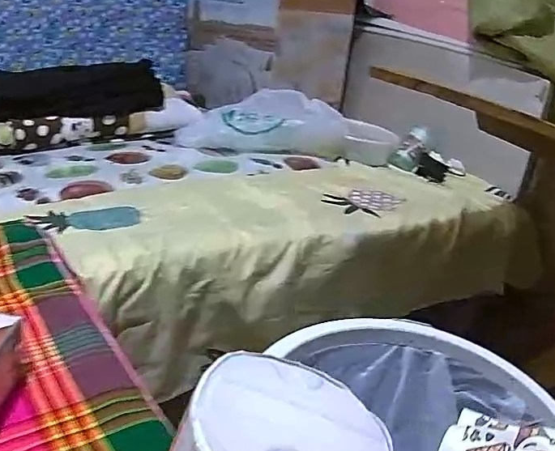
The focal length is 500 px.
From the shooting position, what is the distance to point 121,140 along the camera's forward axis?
3.548ft

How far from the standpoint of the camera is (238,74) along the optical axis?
4.339 feet

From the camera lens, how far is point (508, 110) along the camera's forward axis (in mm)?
463

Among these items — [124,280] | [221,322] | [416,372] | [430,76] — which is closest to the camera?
[416,372]

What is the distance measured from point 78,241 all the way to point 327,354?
38.4cm

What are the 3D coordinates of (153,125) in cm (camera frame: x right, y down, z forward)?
(-27.4, -23.9, 111.0)

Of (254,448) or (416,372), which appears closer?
(254,448)

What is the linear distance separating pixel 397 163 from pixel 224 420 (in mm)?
1214

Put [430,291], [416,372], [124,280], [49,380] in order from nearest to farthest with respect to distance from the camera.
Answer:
[49,380] → [416,372] → [124,280] → [430,291]

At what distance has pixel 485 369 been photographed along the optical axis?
1.146ft

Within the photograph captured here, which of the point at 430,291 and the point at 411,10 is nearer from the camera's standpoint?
the point at 430,291

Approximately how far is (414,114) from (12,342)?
1262 mm

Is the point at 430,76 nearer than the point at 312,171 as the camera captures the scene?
No

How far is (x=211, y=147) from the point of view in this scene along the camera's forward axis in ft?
3.545

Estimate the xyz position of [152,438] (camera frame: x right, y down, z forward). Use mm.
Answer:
(-64, 106, 231)

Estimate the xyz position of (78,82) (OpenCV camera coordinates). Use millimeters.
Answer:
(-427, -343, 1032)

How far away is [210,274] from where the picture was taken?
62.3cm

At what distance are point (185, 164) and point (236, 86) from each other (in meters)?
0.474

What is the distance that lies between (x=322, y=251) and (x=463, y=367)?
0.381 m

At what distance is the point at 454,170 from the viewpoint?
1.220 m

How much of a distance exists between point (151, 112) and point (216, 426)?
43.51 inches

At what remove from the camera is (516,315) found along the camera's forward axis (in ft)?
3.700

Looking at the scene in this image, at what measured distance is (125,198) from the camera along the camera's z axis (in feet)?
2.446
